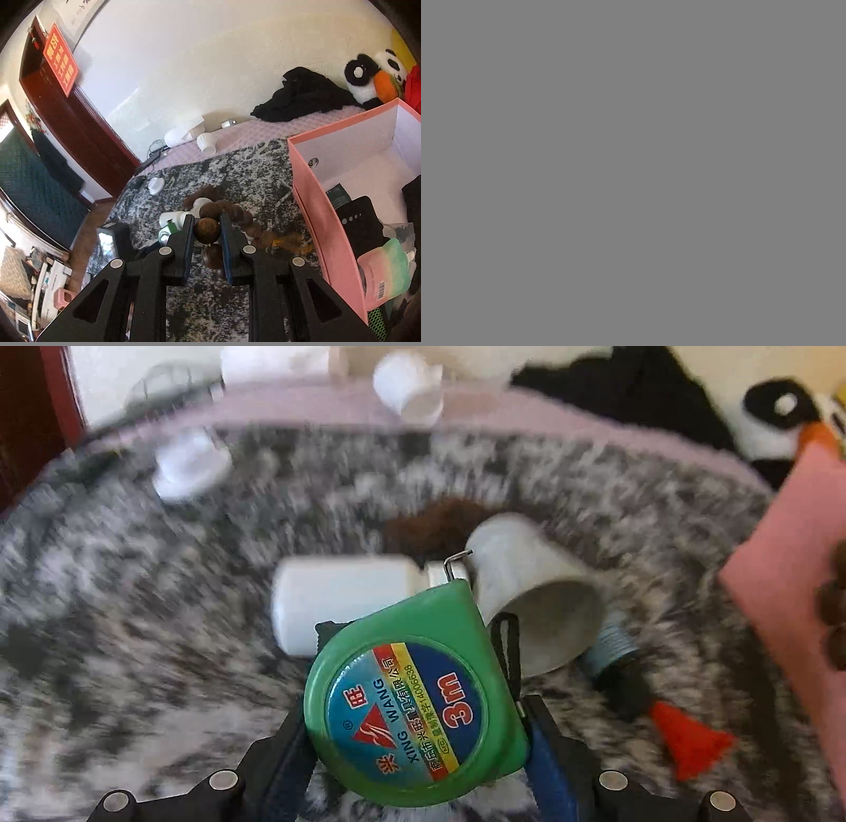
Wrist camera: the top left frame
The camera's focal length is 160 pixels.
The distance between the lens and the pink box seen at (316, 200) is 14cm.
The distance between the lens and the point at (116, 264) is 6cm.
The distance between the lens and the point at (90, 193) is 187cm.
The distance between the lens and the point at (277, 263) is 7cm.
